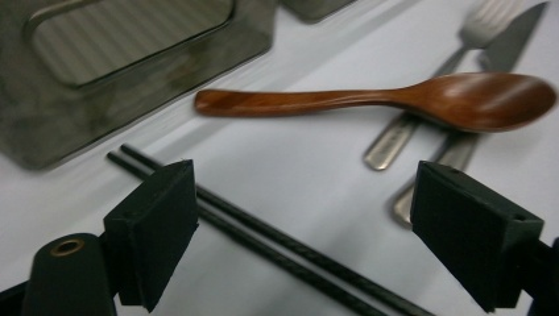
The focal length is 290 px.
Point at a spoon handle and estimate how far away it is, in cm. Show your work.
Location: (216, 102)
Edges: (194, 102), (389, 102)
Size in pixels = 389 - 194 = 195 px
Actual size ≈ 10.4 cm
Distance from the camera = focal length * actual size / size in pixels = 290 * 10.4 / 195 = 15.5 cm
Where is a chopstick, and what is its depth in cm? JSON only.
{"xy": [139, 165], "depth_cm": 13.8}
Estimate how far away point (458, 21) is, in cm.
21.6
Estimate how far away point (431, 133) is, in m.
0.159
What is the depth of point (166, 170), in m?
0.083
